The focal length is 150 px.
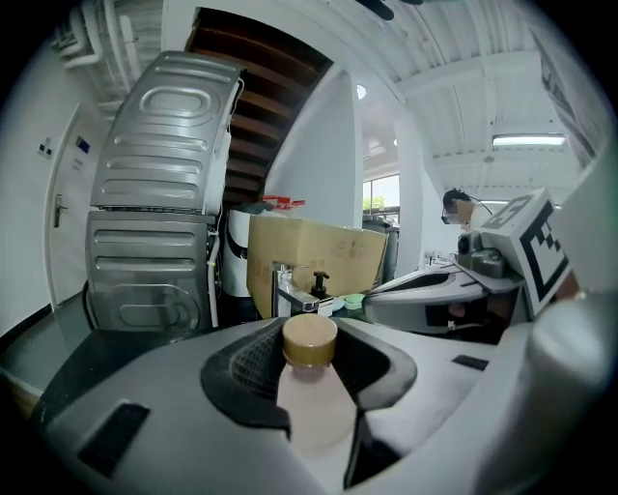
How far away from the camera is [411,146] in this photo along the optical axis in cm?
122.0

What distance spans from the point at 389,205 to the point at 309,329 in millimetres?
5427

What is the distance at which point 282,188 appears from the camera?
177.2cm

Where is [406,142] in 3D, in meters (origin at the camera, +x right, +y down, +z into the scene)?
(1.103, -1.196, 1.265)

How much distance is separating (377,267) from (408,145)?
5.113 feet

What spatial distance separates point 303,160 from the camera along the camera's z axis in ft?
4.57

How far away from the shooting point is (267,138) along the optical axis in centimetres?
142.4

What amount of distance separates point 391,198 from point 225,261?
513.3cm

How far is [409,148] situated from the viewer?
4.073ft

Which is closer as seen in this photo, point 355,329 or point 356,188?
point 355,329

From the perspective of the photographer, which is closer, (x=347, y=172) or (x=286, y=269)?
(x=286, y=269)

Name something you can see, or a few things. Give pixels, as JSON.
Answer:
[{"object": "bottle", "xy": [312, 393]}]

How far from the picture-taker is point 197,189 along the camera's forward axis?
44.3cm

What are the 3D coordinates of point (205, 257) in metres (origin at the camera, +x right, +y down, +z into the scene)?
(-0.393, 0.037, 0.489)

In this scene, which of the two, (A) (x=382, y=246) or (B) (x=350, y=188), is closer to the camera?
(A) (x=382, y=246)

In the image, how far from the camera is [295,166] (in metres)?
1.52

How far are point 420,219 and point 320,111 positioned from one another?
149.4cm

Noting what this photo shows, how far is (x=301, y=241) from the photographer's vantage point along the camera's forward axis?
1.378 feet
